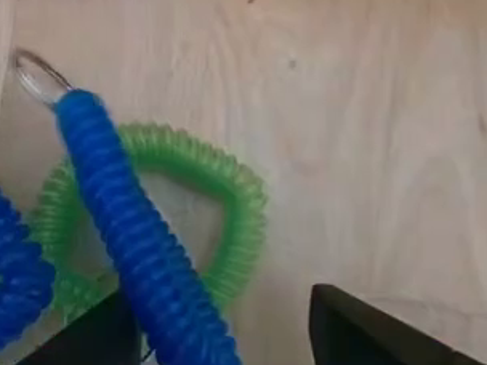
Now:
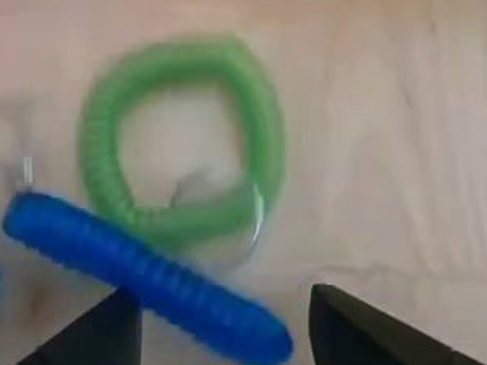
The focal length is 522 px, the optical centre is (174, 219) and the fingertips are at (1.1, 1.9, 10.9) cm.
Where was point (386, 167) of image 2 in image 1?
[452, 198]
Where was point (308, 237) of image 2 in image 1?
[362, 268]
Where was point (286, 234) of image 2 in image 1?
[338, 261]
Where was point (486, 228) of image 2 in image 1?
out of view
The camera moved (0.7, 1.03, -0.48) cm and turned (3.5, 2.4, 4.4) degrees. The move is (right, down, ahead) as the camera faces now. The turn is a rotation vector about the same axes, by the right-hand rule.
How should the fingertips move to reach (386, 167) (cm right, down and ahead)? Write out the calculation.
In image 1: (452, 198)
Lens distortion: small
With the camera's turn undone = (452, 198) rotated by (-3.5, -2.4, -4.4) degrees = (423, 210)
Disparity in y = 210 − 167 = 43 px
Pixels from centre = 210 − 219 = -9 px
Depth = (focal length × move down − pixels from centre × move ahead) ÷ disparity = (522 × 1.03 − (-9) × (-0.48)) ÷ 43 = (537.66 − 4.32) ÷ 43 = 533.34 ÷ 43 = 12.4 cm
Right of the camera = (x − centre x) × depth ÷ focal length = (386 − 174) × 12.4 ÷ 522 = 5.0 cm
Down from the camera = (y − centre y) × depth ÷ focal length = (167 − 219) × 12.4 ÷ 522 = -1.2 cm
From the fingertips = (right, down, depth) − fingertips = (5.0, -1.2, 12.4) − (1.1, 1.9, 10.9) = (3.9, -3.1, 1.5) cm
Between the fingers? no
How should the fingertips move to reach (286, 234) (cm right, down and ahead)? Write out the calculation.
In image 1: (338, 261)
Lens distortion: small
With the camera's turn undone = (338, 261) rotated by (-3.5, -2.4, -4.4) degrees = (319, 281)
Disparity in y = 281 − 234 = 47 px
Pixels from centre = 281 − 219 = 62 px
Depth = (focal length × move down − pixels from centre × move ahead) ÷ disparity = (522 × 1.03 − 62 × (-0.48)) ÷ 47 = (537.66 − (-29.76)) ÷ 47 = 567.42 ÷ 47 = 12.1 cm
Right of the camera = (x − centre x) × depth ÷ focal length = (286 − 174) × 12.1 ÷ 522 = 2.6 cm
Down from the camera = (y − centre y) × depth ÷ focal length = (234 − 219) × 12.1 ÷ 522 = 0.3 cm
From the fingertips = (right, down, depth) − fingertips = (2.6, 0.3, 12.1) − (1.1, 1.9, 10.9) = (1.5, -1.6, 1.2) cm
Between the fingers? no
